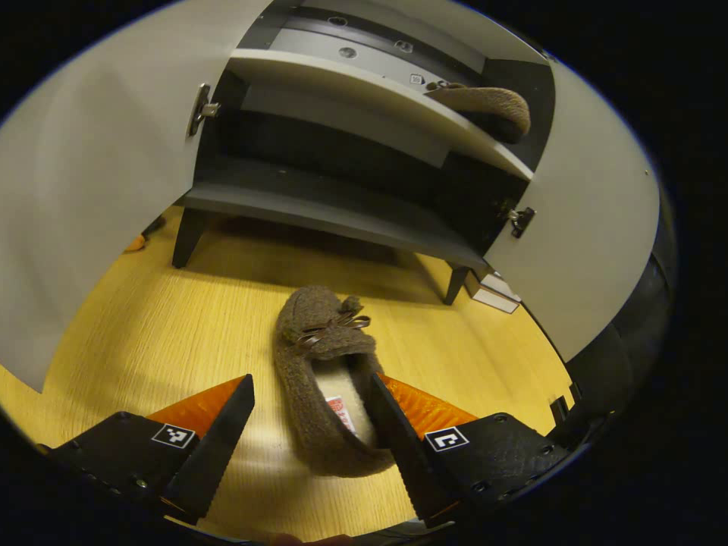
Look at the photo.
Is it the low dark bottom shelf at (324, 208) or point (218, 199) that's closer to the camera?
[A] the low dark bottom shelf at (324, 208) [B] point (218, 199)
B
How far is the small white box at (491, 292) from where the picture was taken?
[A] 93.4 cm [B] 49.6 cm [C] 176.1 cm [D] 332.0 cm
B
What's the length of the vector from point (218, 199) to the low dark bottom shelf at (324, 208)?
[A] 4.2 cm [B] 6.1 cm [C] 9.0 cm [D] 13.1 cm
D
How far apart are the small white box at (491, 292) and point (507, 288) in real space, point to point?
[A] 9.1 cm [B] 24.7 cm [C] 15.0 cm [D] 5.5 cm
D
